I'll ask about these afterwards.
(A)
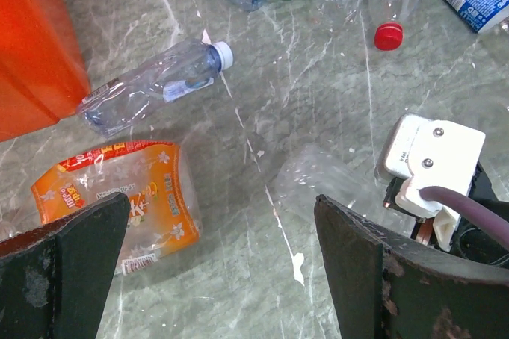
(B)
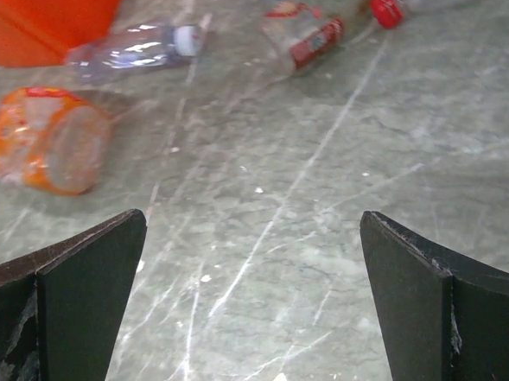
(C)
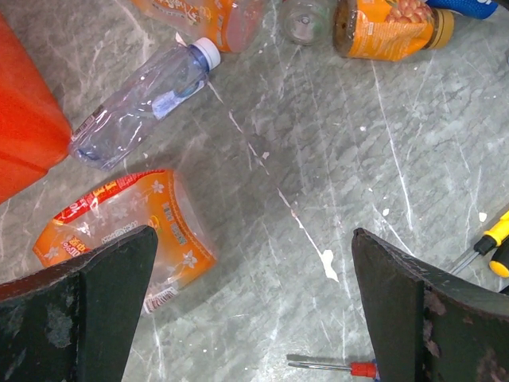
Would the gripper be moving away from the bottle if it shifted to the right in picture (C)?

Yes

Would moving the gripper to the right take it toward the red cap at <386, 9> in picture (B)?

Yes

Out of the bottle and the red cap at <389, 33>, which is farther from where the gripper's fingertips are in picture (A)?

red cap

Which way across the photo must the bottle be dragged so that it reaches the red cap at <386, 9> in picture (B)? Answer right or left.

right

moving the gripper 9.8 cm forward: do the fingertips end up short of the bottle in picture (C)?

Yes

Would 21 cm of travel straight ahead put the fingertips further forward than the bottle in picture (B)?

No

